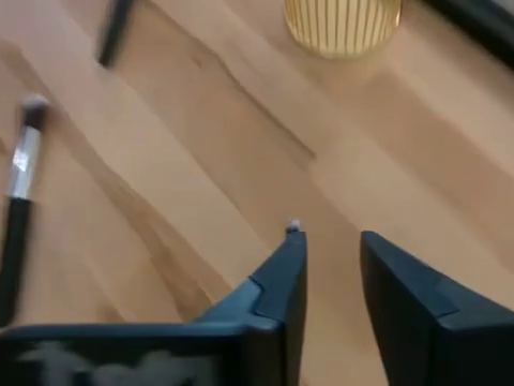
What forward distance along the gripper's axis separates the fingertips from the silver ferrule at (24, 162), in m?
0.115 m.
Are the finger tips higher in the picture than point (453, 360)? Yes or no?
Yes.
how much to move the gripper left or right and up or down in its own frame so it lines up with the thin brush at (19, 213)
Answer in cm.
18.4 cm left; 3.1 cm down.
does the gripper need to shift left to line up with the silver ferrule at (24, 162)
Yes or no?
Yes.
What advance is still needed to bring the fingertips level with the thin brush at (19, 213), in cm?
9.3 cm.
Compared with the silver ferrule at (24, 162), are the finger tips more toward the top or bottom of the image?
Bottom.
